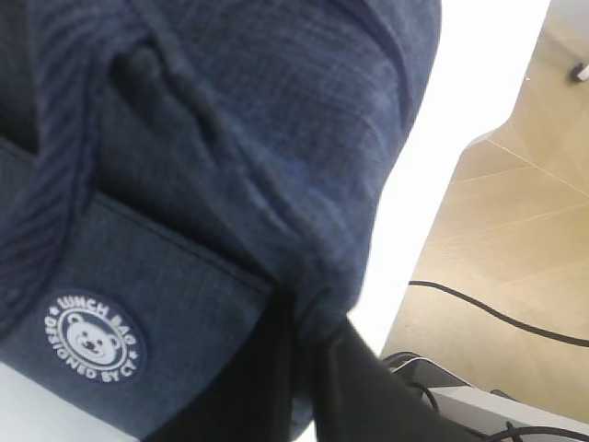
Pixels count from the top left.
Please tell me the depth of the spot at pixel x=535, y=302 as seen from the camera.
1154 millimetres.
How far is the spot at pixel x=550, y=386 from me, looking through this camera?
1071 millimetres.
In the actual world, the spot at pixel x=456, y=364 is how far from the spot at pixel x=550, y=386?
243 millimetres.
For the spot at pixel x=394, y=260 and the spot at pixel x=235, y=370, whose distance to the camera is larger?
The spot at pixel x=394, y=260.
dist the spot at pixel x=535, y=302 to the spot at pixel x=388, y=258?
1047 millimetres.
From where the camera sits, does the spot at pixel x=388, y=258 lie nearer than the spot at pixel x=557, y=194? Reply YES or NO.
YES.
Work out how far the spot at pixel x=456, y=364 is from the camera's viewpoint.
1039 millimetres.
